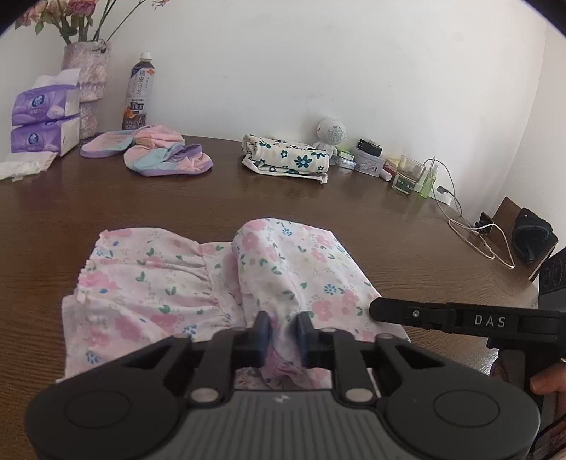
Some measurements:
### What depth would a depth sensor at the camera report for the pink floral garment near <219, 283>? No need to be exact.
185 millimeters

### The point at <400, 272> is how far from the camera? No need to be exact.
334 millimeters

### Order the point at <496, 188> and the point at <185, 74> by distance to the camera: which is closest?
The point at <185, 74>

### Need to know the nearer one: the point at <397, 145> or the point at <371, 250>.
The point at <371, 250>

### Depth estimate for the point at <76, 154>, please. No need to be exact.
364 millimeters

